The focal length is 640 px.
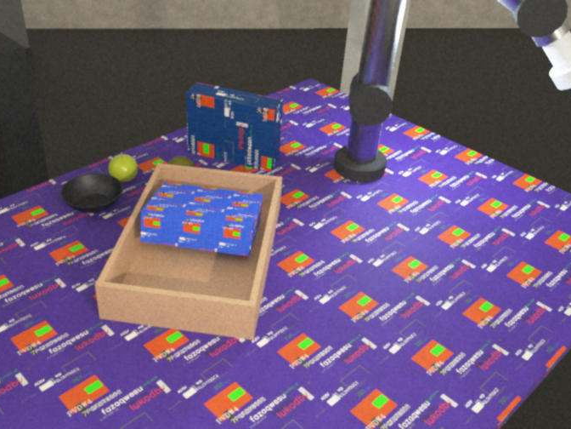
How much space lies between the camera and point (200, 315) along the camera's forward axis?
1020 millimetres

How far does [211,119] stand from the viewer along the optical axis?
4.684 ft

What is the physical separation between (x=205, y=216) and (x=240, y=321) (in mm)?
210

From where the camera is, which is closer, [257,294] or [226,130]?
[257,294]

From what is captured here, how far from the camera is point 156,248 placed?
120.3cm

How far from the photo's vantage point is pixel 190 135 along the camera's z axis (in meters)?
1.470

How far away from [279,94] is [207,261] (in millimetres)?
747

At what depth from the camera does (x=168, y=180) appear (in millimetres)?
1325

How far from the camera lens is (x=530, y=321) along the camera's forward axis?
1.122 metres

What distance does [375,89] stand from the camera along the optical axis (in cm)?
131.9

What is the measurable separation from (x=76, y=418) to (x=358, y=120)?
815 millimetres

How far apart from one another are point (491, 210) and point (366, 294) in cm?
40.9

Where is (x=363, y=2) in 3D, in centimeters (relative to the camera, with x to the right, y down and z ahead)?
(32.3, -88.4, 268.5)

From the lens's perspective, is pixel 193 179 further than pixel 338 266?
Yes

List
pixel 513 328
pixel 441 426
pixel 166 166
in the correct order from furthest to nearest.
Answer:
pixel 166 166 → pixel 513 328 → pixel 441 426

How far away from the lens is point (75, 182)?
131.8cm

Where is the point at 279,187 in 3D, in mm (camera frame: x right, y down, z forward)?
(-13, -53, 1270)
